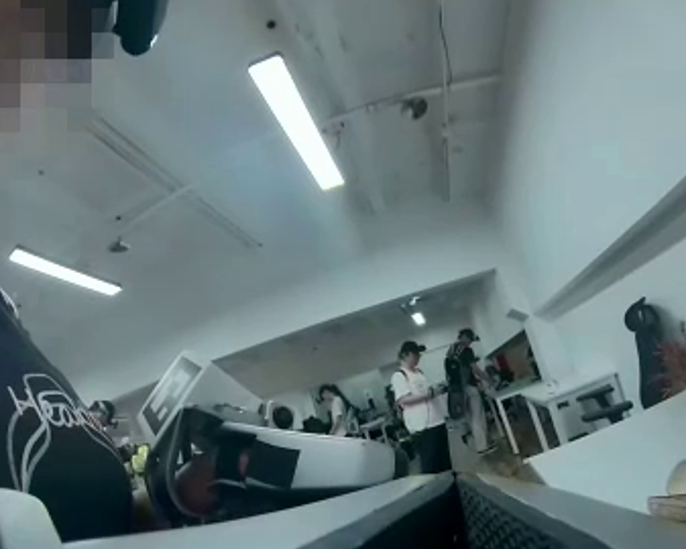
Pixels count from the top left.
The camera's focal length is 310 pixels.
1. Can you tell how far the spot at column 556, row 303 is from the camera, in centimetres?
225.1 cm.
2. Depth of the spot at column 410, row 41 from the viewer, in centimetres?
190.4 cm.
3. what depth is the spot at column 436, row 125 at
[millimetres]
2564 mm.
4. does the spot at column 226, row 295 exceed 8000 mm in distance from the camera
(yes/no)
No.
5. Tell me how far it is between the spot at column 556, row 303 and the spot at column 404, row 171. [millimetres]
1994 mm.
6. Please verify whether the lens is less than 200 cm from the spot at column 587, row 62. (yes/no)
Yes.
